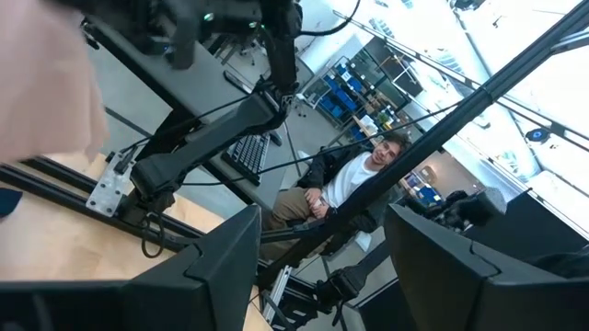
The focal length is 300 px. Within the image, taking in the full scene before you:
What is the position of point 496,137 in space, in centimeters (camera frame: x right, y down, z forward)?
(285.0, -44.0, 422.0)

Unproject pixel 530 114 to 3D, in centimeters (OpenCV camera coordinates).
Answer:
(237.3, -54.7, 299.5)

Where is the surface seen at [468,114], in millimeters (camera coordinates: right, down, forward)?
(331, -104, 571)

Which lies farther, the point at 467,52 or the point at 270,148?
the point at 467,52

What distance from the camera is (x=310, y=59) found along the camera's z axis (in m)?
4.920

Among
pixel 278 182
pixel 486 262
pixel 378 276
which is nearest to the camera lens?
pixel 486 262

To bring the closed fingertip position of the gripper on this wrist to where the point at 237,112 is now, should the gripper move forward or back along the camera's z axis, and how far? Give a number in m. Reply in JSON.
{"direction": "forward", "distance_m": 0.496}

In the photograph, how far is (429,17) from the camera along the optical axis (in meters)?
3.962

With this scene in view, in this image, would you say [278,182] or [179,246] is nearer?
[179,246]

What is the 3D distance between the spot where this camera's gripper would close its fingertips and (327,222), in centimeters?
58.5

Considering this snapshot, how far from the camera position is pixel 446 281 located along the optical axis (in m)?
0.070

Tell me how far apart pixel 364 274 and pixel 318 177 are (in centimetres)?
110.3

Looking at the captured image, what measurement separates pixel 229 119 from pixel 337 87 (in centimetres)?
460.8

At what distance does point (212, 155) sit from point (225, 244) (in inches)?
21.84

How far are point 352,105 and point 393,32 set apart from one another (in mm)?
1230

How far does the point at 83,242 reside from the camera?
521 millimetres

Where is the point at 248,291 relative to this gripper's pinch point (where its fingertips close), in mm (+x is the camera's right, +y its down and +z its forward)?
(-25, 18, -20)

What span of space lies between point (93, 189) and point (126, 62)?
15.85 inches

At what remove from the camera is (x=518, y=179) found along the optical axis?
415.6cm

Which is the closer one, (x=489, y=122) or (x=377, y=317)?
(x=377, y=317)

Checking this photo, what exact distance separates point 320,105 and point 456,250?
5205 mm

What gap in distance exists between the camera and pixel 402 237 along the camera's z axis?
9.1 cm

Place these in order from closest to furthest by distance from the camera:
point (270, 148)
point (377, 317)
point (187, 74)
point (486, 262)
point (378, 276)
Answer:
point (486, 262), point (187, 74), point (270, 148), point (377, 317), point (378, 276)

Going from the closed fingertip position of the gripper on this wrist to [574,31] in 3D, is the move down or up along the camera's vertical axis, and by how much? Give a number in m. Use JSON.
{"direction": "up", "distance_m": 0.252}

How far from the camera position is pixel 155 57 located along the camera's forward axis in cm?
89.4

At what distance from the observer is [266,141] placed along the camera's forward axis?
1.283m

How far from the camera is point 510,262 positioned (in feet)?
0.211
